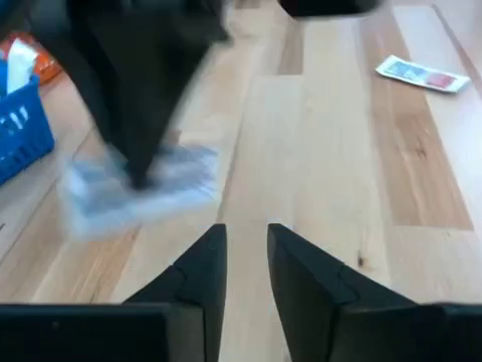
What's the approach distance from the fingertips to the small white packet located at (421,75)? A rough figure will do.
0.18 meters or so.

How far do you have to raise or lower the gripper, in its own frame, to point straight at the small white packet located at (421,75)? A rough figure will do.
Shift 0.05 meters up.

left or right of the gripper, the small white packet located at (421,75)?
Right, I think.

